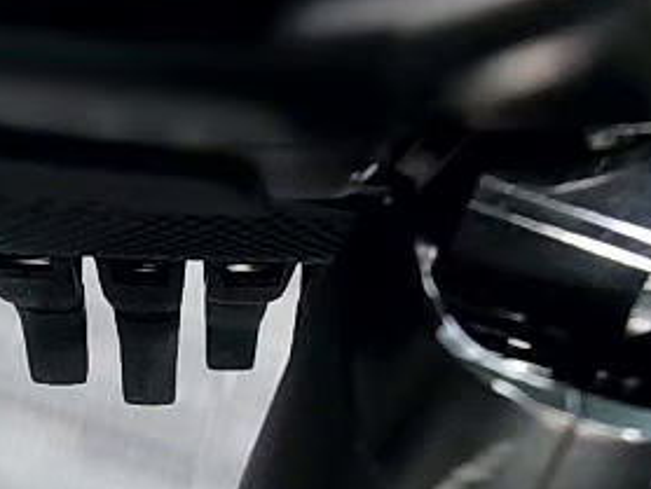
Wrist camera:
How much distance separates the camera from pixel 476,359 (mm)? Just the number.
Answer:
62
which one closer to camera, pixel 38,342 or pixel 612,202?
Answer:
pixel 612,202
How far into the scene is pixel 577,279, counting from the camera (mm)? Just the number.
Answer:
67
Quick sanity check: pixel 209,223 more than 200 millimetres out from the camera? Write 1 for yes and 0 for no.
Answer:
0
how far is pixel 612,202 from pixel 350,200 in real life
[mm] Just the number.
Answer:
23
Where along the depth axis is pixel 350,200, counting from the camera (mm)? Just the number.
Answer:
71
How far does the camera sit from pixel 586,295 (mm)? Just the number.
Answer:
68
